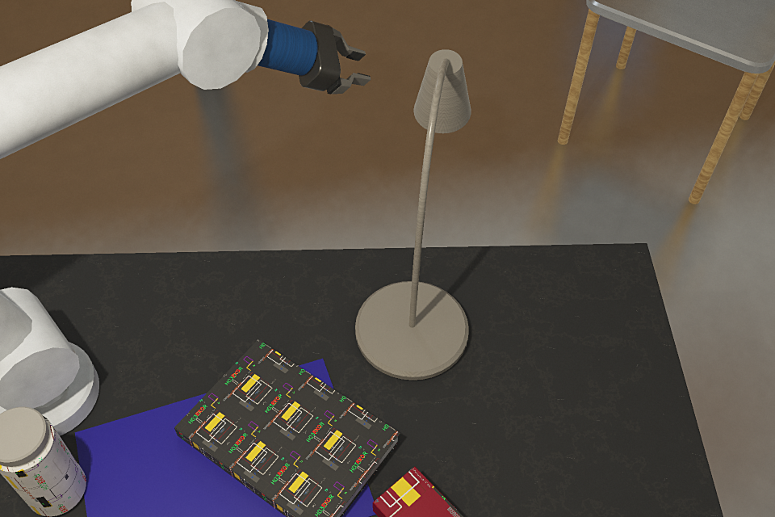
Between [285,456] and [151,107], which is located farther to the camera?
[151,107]

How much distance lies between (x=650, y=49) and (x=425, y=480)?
1.958 metres

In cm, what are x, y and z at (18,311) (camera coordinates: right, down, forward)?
(-41.3, 5.9, 94.9)

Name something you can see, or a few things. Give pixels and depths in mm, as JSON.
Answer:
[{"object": "jar", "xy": [39, 463], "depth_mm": 892}]

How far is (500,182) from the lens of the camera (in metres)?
2.228

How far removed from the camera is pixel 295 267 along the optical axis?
1217 millimetres

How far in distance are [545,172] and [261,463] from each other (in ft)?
4.747

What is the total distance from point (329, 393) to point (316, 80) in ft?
1.274

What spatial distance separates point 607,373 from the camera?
3.666ft

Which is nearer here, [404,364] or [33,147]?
[404,364]

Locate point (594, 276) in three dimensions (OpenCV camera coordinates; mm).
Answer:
(297, 26, 1213)

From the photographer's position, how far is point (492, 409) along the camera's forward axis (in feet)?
3.554

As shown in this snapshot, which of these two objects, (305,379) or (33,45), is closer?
(305,379)

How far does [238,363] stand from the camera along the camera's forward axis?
109.1cm

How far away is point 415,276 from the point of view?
3.453 feet

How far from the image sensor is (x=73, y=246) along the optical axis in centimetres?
208.3

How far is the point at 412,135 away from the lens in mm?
2331
